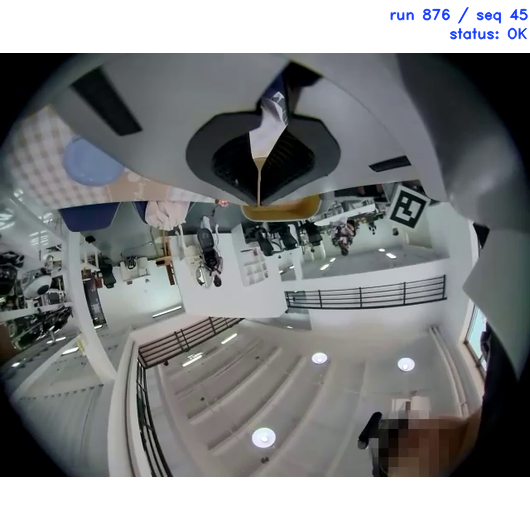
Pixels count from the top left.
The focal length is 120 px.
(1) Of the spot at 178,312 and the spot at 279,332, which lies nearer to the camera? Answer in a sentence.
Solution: Of the spot at 178,312 and the spot at 279,332, the shallower in depth is the spot at 178,312.
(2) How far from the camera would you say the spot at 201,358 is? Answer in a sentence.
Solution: From where the picture was taken, the spot at 201,358 is about 5.91 m away.
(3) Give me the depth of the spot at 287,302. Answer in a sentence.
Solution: Looking through the camera, the spot at 287,302 is about 5.65 m away.
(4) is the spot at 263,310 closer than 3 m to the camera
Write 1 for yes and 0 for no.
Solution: 0
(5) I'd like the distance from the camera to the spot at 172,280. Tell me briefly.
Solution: The depth of the spot at 172,280 is 3.62 m.
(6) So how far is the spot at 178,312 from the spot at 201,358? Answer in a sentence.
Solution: A straight line from the spot at 178,312 to the spot at 201,358 would be 4.03 m long.
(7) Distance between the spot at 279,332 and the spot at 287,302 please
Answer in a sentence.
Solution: Taking depth into account, the spot at 279,332 and the spot at 287,302 are 1.91 m apart.
